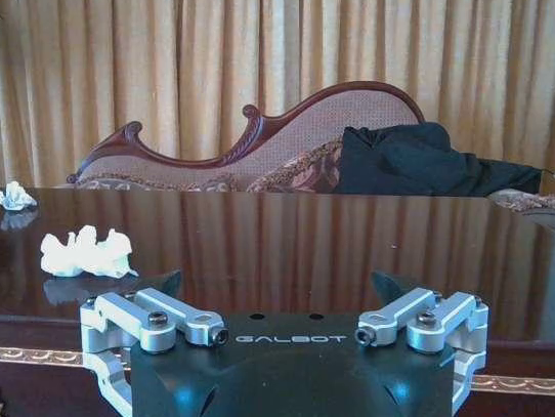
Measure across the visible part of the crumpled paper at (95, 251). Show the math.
Actual size ~ 7.9 cm
Edge pixels: (40, 250), (131, 252)
Size in the image = sqrt((131 - 40)**2 + (252 - 250)**2) = 91 px
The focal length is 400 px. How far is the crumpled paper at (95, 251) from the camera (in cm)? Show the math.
Distance from the camera = focal length * actual size / size in the image = 400 * 7.9 / 91 = 34.7 cm
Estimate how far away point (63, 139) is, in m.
2.439
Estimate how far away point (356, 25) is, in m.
2.239
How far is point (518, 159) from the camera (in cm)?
228.1
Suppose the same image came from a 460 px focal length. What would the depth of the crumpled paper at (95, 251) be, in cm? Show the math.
Distance from the camera = focal length * actual size / size in the image = 460 * 7.9 / 91 = 39.9 cm
